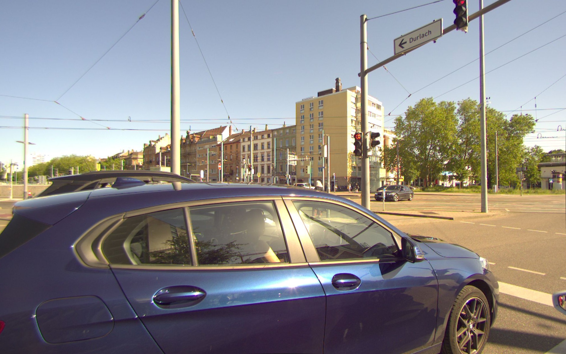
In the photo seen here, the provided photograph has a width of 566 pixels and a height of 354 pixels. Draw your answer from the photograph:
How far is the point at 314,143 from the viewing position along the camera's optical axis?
7382cm

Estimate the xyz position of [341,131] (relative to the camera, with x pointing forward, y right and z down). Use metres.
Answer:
(68.51, 13.39, -10.79)

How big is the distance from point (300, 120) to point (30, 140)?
2318 inches

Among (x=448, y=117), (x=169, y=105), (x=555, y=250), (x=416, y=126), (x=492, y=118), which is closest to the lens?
(x=555, y=250)

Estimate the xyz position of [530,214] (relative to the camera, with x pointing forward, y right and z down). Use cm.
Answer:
(1324, 1119, 153)

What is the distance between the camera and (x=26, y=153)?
82.6 ft

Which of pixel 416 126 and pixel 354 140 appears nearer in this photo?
pixel 354 140

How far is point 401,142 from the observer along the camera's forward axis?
215 feet

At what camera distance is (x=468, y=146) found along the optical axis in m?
67.1

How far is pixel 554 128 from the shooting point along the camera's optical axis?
857 inches

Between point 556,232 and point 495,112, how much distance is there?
78840 mm

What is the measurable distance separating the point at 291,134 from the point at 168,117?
2815 inches

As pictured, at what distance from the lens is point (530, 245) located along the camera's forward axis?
6864 mm

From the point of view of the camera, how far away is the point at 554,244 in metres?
6.99

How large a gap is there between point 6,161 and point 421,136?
216ft

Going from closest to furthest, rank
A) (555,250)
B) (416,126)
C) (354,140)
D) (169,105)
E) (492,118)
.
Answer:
(555,250) → (169,105) → (354,140) → (416,126) → (492,118)

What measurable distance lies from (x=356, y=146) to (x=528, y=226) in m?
6.27

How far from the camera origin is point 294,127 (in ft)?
257

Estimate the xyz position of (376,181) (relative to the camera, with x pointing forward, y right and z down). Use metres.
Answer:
(51.42, 16.24, 0.34)

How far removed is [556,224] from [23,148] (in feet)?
117

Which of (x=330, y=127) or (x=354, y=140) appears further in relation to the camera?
(x=330, y=127)

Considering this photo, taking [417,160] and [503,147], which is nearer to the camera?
[503,147]

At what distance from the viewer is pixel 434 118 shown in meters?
57.5
